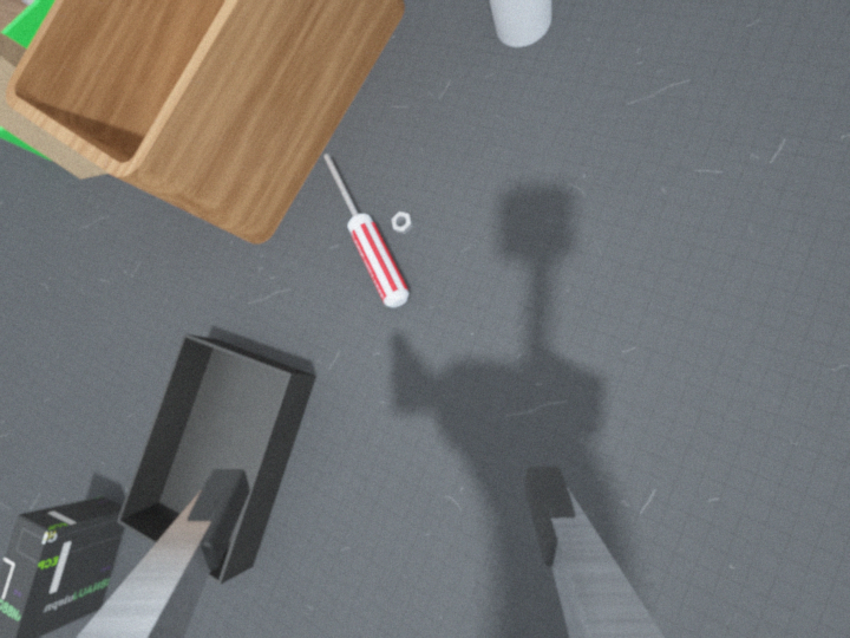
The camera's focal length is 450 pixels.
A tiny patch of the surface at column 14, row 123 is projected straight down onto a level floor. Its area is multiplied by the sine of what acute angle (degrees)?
approximately 12°

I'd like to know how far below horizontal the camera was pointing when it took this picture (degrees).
approximately 70°

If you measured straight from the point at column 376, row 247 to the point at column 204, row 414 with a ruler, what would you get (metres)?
approximately 0.190 meters

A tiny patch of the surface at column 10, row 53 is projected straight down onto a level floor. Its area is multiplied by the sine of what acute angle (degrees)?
approximately 0°

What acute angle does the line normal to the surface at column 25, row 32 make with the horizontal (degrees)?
approximately 0°

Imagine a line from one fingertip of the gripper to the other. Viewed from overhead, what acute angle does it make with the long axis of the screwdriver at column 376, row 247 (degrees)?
approximately 63°

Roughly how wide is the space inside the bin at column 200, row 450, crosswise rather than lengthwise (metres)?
approximately 0.094 meters

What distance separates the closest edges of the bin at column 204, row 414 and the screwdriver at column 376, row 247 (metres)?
approximately 0.075 meters

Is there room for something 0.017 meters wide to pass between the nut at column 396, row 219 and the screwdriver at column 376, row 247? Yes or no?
no

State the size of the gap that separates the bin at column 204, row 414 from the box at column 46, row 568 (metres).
approximately 0.026 meters

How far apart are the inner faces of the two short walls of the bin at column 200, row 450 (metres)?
approximately 0.138 meters

